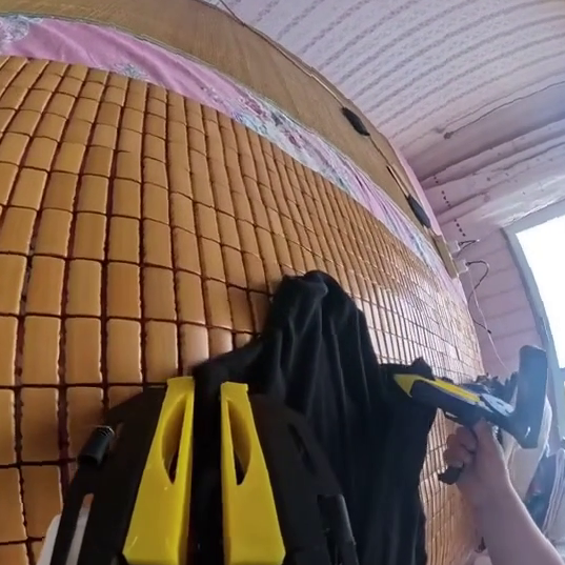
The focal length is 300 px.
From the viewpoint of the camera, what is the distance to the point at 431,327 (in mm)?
835

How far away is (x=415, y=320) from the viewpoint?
0.717 meters

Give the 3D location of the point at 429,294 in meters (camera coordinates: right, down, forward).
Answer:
(0.491, 0.012, 0.961)

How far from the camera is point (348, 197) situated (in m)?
0.696

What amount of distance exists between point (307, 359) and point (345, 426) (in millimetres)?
101

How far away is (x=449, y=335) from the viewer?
40.02 inches

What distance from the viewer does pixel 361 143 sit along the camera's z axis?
3.908 ft

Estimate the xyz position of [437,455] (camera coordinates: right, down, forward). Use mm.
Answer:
(380, 357, 570)

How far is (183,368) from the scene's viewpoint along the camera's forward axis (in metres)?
0.208

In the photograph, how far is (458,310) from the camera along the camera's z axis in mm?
1344

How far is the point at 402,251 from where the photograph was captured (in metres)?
0.876

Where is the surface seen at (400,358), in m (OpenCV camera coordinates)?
(0.235, 0.134, 0.559)

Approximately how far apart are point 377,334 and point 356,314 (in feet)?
0.422

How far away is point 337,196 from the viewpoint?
0.639 m

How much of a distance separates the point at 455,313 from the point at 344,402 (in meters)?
1.159
